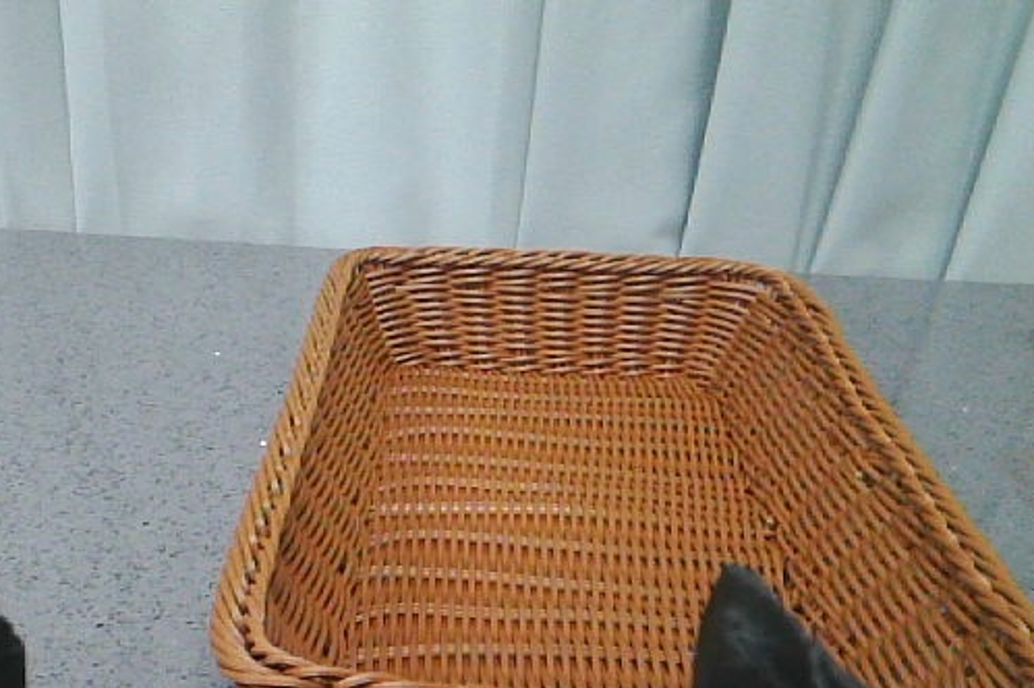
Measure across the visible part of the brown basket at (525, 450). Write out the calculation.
Actual size ≈ 24.5 cm
Edge pixels: (244, 510), (987, 544)
Size in the image = √((987 − 244)² + (544 − 510)²) = 744 px
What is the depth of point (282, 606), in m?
0.317
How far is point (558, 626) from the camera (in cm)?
37.8
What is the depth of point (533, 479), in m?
0.462
